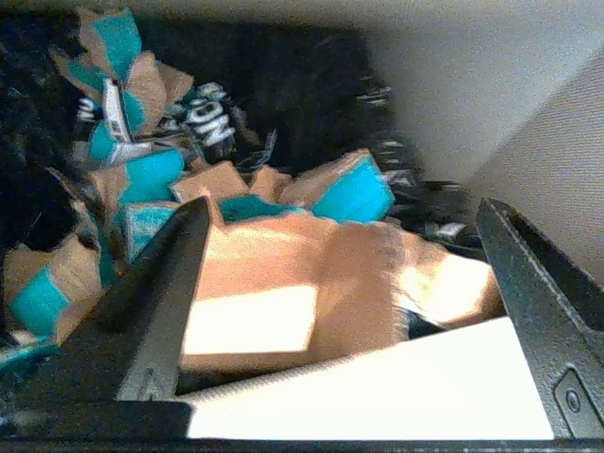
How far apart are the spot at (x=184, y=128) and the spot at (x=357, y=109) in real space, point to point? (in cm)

Roughly 22.2 centimeters in a straight line.

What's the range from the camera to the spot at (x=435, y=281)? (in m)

0.200 meters, roughly.

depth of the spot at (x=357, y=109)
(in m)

It's about 0.288 meters away.

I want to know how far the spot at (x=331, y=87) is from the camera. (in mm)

Close to 310 millimeters.

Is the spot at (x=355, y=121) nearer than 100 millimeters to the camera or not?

no

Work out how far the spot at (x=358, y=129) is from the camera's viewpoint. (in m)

0.286 meters from the camera.

